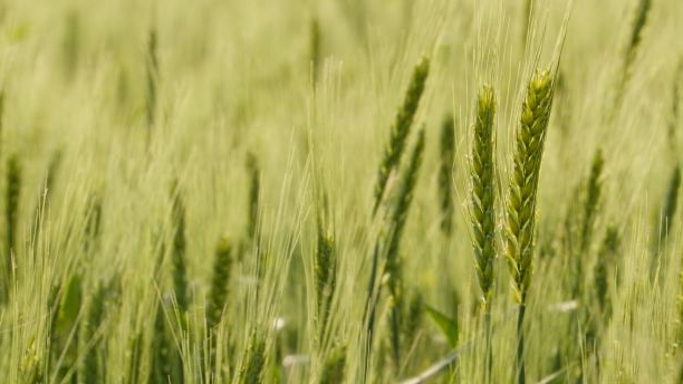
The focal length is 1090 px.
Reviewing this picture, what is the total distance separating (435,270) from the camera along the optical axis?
117 centimetres

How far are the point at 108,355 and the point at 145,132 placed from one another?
1.70 feet

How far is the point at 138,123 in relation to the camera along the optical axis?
59.1 inches

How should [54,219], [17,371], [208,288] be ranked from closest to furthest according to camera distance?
[17,371]
[208,288]
[54,219]

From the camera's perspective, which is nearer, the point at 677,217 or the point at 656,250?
the point at 677,217

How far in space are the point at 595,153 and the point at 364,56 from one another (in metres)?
0.60

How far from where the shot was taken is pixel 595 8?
8.17 feet

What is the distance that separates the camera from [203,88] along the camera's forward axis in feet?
5.58

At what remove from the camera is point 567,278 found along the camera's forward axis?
103 cm

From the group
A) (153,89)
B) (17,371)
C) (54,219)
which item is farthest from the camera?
(153,89)

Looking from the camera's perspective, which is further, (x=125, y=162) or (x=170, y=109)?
(x=170, y=109)

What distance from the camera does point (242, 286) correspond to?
1.02m

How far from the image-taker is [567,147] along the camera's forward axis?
1127mm

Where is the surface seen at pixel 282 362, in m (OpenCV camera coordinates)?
(-0.06, 0.16, 1.03)

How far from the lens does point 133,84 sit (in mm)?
1986

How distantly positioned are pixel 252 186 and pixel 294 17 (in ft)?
4.91

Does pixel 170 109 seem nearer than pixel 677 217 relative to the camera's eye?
No

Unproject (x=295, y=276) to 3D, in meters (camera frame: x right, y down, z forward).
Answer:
(-0.05, 0.10, 1.23)

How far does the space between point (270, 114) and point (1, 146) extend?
1.50ft

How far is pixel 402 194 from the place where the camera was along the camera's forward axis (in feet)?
3.23

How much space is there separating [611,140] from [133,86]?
1.11 metres

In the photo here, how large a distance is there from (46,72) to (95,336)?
96cm

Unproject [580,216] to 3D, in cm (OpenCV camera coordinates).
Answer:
(22, 2, 101)
